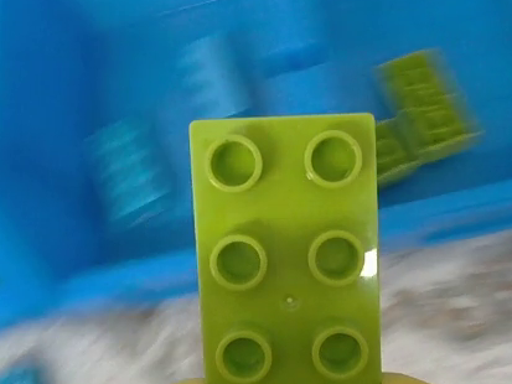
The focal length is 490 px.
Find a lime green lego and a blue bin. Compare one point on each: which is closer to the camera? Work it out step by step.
Lime green lego: at (285, 209), depth ≈ 8.0 cm
Blue bin: at (71, 20), depth ≈ 32.2 cm
Comparison: 8.0 < 32.2
Answer: lime green lego
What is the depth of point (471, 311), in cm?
26.3
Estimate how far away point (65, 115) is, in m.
0.287
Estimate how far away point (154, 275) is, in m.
0.237
